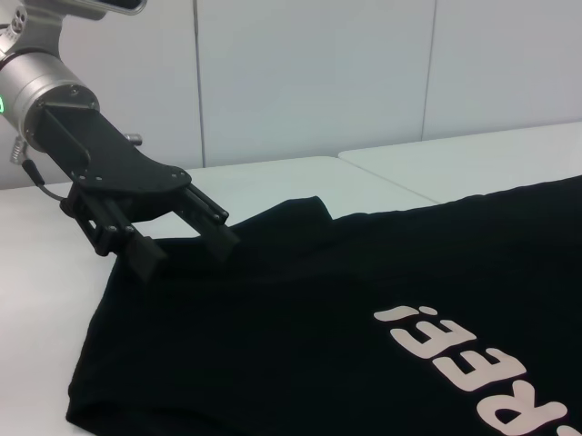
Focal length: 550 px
Query: Which is nearer in depth, pixel (x=259, y=64) or the shirt seen at (x=318, y=301)?
Result: The shirt seen at (x=318, y=301)
Query: As seen in the photo, which lies farther from the camera: pixel (x=175, y=162) or pixel (x=152, y=222)?
Result: Pixel (x=175, y=162)
Query: Pixel (x=152, y=222) from pixel (x=516, y=153), distance?
Result: 591mm
Query: Estimate how far from the lens pixel (x=232, y=201) is.
Result: 656mm
Query: What's the spatial distance between pixel (x=448, y=203) and the shirt seen at (x=318, y=301)?
Result: 281mm
Query: Tell me the distance from the viewpoint to pixel (x=516, y=153).
Result: 881mm
Query: Looking at this photo, is pixel (x=448, y=203) or pixel (x=189, y=26) farther from where the picture was taken?
Result: Pixel (x=189, y=26)
